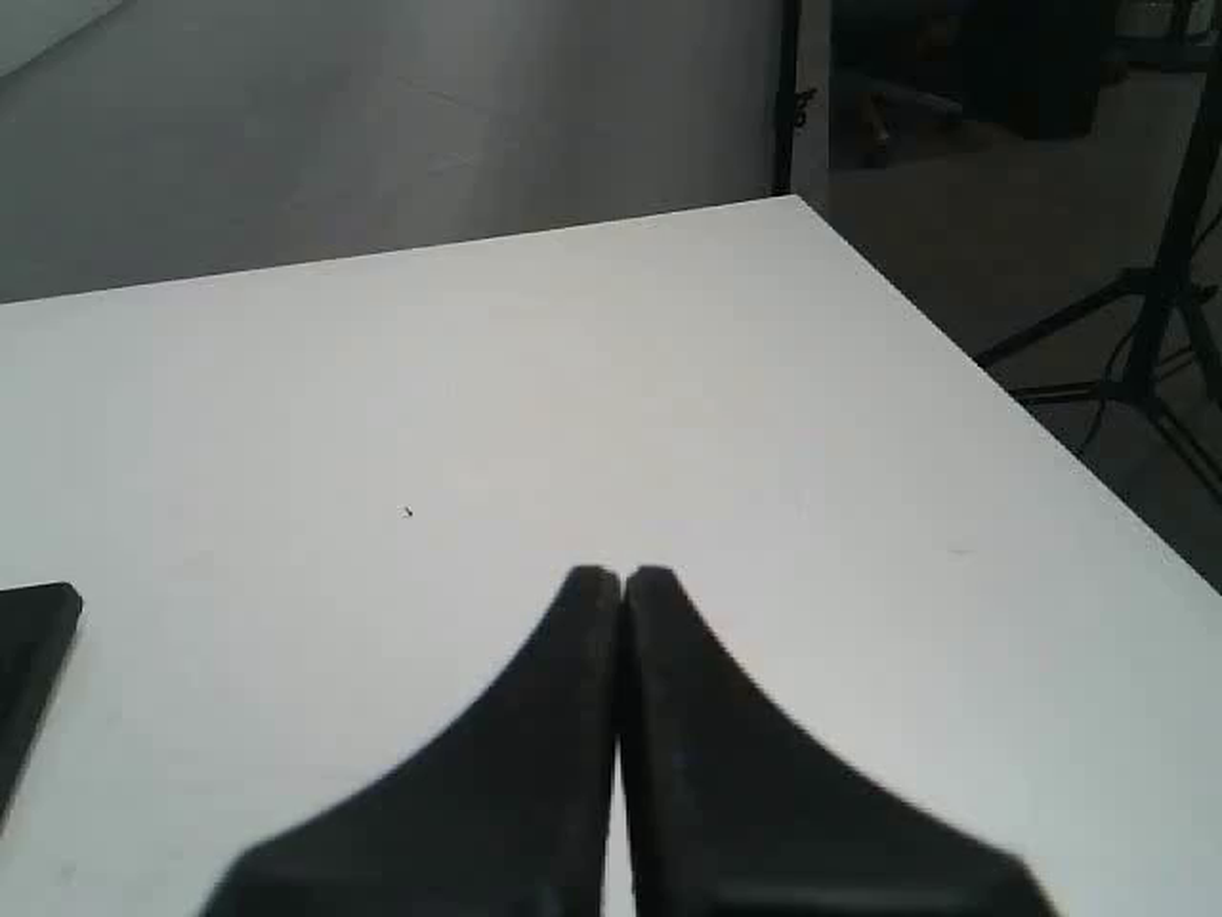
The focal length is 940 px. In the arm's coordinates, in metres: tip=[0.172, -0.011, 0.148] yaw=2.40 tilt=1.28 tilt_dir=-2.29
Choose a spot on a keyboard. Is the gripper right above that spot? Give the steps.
Keyboard: at (35, 640)
Spot straight below the gripper: below the image
Gap right in the image: about -0.218 m
Gap up in the image: about 0.151 m
Image right, in the arm's axes = (cos(yaw), sin(yaw)) = (cos(2.40), sin(2.40)) = (-0.737, 0.675)
Image up, in the arm's axes = (-sin(yaw), cos(yaw)) = (-0.675, -0.737)
Move = gap right * image right + gap up * image up = -0.218 * (-0.737, 0.675) + 0.151 * (-0.675, -0.737) = (0.059, -0.258) m
New position = tip + move = (0.172, -0.011) + (0.059, -0.258) = (0.231, -0.269) m
Length of the move = sqrt(0.059^2 + (-0.258)^2) = 0.265 m
Lined up (within 0.02 m)? 0.265 >= 0.02, so no
